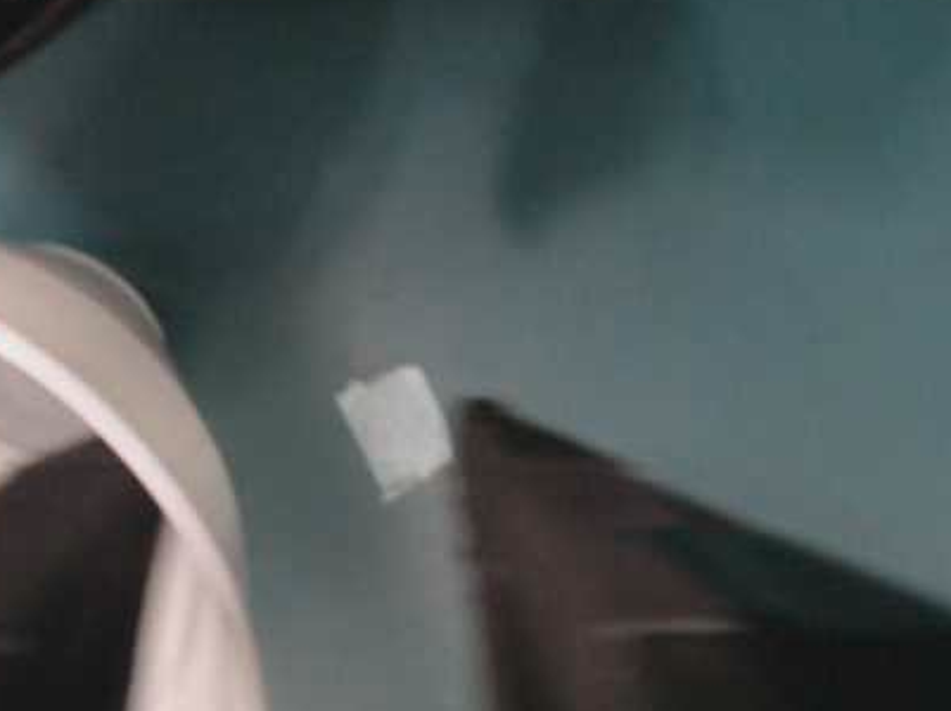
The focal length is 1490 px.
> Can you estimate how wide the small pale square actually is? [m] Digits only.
0.013
